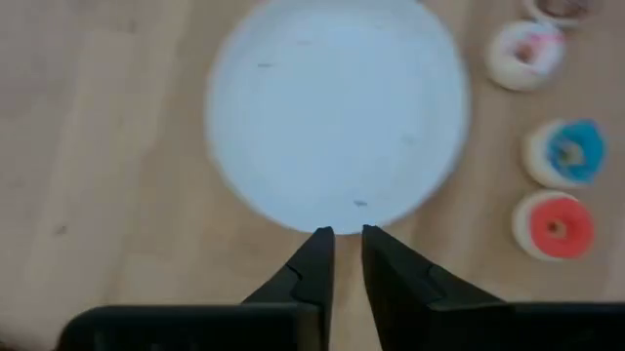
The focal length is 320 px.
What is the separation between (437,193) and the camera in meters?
0.248

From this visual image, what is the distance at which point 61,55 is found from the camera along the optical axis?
0.291 meters

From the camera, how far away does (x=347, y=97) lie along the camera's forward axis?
9.92 inches

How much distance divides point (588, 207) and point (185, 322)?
0.301 meters

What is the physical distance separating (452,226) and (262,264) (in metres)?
0.155

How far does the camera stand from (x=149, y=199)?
27.4 centimetres

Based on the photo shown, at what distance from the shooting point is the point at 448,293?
0.060m

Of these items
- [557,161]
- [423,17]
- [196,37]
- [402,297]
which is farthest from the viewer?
[196,37]

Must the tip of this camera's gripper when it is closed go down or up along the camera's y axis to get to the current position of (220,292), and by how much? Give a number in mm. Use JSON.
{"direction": "down", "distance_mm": 76}

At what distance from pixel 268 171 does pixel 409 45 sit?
0.479 feet

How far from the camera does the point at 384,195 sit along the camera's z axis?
232 mm

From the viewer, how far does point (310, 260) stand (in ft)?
0.251

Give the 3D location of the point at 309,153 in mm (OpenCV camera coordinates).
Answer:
(-5, -19, 247)

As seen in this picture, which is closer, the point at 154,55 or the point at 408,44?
the point at 408,44

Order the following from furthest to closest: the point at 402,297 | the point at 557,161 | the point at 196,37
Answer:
the point at 196,37, the point at 557,161, the point at 402,297

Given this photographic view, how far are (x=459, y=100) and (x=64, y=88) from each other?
344mm

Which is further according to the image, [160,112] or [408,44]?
[160,112]

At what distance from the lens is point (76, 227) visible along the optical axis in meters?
0.280

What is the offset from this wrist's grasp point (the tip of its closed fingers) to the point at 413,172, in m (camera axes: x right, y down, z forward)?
(0.062, -0.024, 0.122)

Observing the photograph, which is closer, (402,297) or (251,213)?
(402,297)

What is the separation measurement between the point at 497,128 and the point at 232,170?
210mm

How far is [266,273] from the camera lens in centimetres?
25.9

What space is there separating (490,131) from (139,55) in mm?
307

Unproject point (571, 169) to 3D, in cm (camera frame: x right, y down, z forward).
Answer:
(18.2, -0.7, 22.2)

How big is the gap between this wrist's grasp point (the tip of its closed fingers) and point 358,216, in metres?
0.124

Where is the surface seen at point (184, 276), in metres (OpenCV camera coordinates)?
(-0.111, 0.083, 0.267)

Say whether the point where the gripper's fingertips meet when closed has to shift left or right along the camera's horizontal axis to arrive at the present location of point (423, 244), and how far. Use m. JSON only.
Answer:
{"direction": "right", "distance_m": 0.075}
